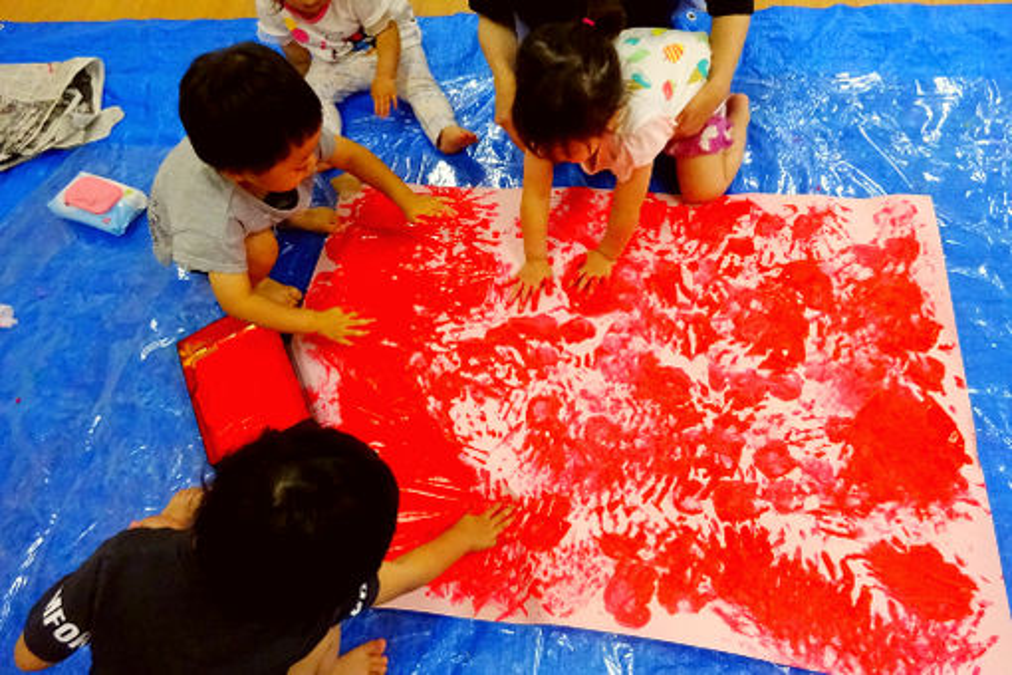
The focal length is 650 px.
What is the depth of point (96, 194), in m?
1.466
